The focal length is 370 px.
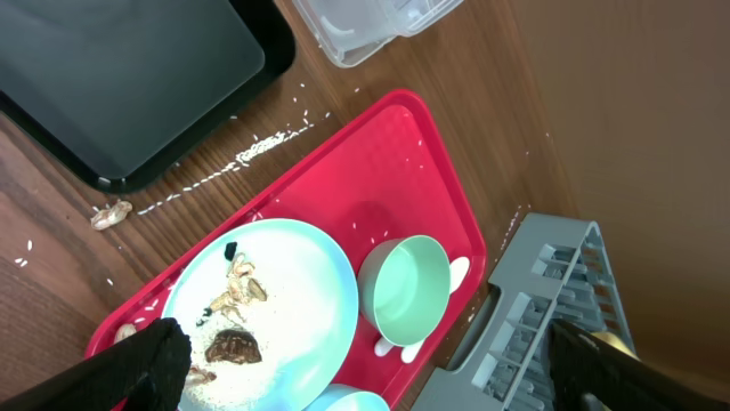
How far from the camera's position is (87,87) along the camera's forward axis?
0.821 feet

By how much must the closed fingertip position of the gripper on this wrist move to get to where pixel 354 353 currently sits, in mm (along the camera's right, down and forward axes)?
(-11, 127, 310)

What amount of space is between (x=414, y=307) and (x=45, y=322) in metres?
0.330

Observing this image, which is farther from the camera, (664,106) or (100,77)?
(664,106)

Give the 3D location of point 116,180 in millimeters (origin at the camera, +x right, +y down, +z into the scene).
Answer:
(-177, -18, 262)

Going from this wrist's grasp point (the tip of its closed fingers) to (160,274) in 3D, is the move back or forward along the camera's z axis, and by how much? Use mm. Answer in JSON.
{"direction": "forward", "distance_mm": 188}

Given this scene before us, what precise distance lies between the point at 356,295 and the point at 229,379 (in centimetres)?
13.4

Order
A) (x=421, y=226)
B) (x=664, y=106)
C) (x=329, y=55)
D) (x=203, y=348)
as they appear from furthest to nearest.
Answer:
(x=664, y=106)
(x=421, y=226)
(x=329, y=55)
(x=203, y=348)

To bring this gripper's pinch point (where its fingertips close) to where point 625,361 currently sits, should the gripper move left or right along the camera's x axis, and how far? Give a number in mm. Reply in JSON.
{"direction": "right", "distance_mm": 50}

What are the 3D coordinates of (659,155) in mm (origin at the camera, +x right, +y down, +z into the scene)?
(467, -80, 581)

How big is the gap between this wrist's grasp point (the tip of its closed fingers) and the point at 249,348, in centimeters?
24.9

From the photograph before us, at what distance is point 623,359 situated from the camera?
69 millimetres

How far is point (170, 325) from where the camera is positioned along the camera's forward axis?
0.088 meters

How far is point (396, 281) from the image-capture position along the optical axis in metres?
0.426

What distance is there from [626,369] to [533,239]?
0.554m

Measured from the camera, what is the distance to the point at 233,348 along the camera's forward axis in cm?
30.2

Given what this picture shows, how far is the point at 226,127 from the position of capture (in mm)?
309

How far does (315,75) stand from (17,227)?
10.06 inches

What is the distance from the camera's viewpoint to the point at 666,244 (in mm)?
682

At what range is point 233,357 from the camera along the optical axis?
0.301 metres

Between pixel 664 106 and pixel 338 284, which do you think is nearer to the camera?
pixel 338 284

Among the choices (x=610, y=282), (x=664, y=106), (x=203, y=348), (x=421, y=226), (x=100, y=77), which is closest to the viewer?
(x=100, y=77)

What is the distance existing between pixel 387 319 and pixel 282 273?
0.139 meters

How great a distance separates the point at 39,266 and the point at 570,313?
78.3cm

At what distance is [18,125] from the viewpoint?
0.744 feet

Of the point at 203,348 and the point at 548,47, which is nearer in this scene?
the point at 203,348

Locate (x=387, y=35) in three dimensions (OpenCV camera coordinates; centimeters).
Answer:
(1.9, -14.4, 31.2)
